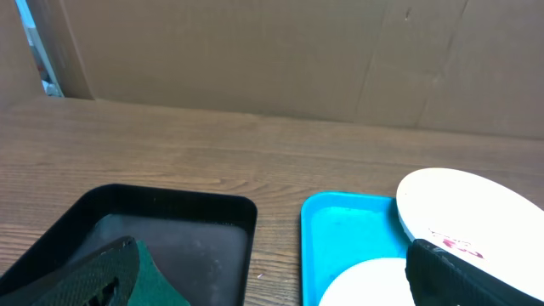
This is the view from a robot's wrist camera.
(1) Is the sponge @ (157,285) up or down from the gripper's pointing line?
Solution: down
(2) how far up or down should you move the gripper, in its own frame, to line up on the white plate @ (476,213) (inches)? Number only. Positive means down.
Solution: 6.2
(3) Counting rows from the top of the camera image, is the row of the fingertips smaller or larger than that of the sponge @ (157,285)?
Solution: smaller
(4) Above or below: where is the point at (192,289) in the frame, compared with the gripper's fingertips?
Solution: below
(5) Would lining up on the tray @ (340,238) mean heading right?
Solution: yes
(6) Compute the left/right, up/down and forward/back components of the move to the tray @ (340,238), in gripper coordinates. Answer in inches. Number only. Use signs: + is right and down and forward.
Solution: [3.1, 6.2, 6.9]
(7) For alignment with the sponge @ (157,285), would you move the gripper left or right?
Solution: left
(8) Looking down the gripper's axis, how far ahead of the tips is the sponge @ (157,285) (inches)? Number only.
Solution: 3.8
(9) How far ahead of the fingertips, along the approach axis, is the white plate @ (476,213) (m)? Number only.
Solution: 0.218
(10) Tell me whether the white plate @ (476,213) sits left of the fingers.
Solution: no
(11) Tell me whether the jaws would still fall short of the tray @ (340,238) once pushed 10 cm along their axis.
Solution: yes
